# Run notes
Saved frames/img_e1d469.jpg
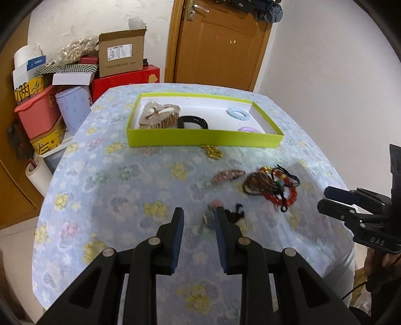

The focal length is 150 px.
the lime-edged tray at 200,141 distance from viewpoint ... 0.238 meters
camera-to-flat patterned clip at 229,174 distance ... 0.209 meters
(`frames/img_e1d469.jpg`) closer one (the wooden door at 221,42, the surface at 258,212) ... the surface at 258,212
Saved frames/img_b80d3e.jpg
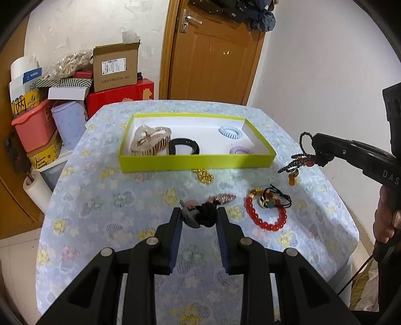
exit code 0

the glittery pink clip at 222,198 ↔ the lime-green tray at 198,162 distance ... 0.068 meters
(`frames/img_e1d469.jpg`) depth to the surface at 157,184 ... 0.185 meters
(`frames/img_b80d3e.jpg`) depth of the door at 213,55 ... 0.897 meters
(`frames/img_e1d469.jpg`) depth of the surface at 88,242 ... 0.120 meters
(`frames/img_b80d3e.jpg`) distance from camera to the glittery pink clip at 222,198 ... 0.215 meters
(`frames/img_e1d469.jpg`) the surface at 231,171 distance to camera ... 0.213 meters
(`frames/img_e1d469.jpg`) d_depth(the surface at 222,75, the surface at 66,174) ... 0.909 meters
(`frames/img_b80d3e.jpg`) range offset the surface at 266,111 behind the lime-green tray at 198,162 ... 1.117 meters
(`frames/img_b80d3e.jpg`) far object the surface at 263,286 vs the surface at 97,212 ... the surface at 97,212
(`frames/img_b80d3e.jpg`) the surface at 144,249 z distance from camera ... 0.070 meters
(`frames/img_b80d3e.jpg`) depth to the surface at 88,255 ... 0.125 meters
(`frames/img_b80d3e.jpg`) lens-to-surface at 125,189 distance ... 0.204 meters
